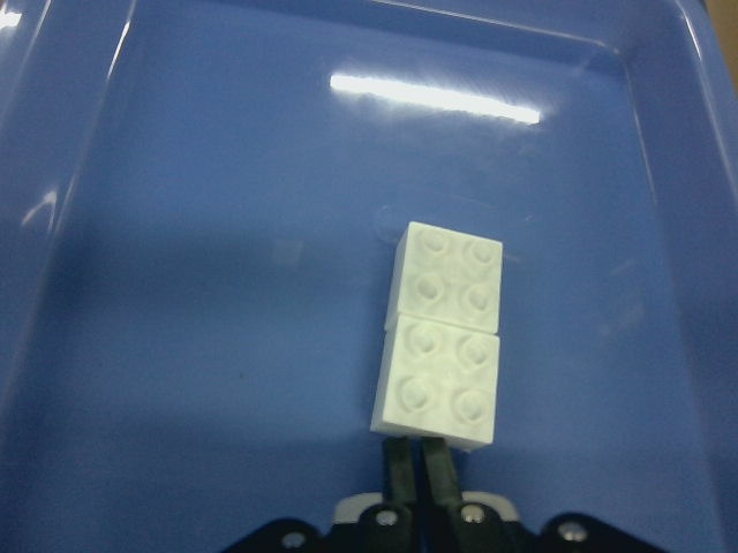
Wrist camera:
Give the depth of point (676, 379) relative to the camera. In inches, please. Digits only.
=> 7.5
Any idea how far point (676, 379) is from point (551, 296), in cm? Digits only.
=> 5.3
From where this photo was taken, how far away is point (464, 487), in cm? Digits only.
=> 16.2
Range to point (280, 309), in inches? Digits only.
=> 6.8
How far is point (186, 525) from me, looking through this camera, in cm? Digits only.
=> 14.3
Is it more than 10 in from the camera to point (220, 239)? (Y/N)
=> N
